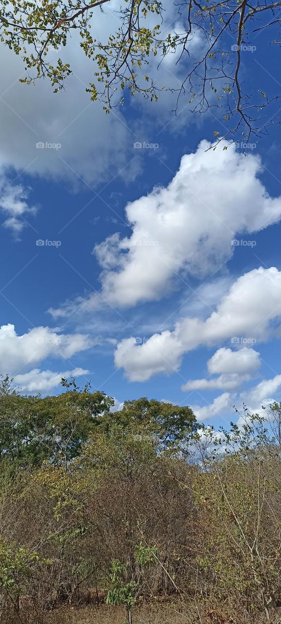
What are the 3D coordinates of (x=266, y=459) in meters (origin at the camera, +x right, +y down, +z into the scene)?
(2.80, 3.30, 8.70)

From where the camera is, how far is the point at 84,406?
82.2 feet

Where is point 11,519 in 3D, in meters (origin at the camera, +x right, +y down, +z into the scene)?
(-2.96, 4.78, 8.98)

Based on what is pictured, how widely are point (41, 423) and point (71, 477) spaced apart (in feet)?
45.2

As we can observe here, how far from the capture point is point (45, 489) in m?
11.5

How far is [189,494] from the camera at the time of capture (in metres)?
11.0

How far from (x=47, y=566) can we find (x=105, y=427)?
10976 millimetres

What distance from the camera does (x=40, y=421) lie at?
24594mm

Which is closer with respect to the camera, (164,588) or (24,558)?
(24,558)

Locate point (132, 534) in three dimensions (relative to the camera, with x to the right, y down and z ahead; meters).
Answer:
(-0.18, 5.43, 9.52)

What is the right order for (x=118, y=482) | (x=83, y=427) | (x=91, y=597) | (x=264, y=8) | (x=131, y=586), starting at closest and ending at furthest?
(x=264, y=8) → (x=131, y=586) → (x=118, y=482) → (x=91, y=597) → (x=83, y=427)

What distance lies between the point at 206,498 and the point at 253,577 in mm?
1115

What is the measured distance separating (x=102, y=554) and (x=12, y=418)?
14518mm

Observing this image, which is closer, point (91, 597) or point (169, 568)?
point (169, 568)

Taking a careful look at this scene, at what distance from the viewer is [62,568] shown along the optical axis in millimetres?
10984

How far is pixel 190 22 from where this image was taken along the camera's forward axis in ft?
14.9

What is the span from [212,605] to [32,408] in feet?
69.3

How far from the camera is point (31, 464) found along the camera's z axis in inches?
758

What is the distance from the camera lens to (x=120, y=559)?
937 cm

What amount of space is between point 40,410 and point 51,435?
365cm

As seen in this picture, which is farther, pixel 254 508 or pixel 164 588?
pixel 164 588

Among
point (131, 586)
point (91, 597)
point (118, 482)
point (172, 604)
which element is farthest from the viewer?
point (91, 597)

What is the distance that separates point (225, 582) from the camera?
4.94 meters
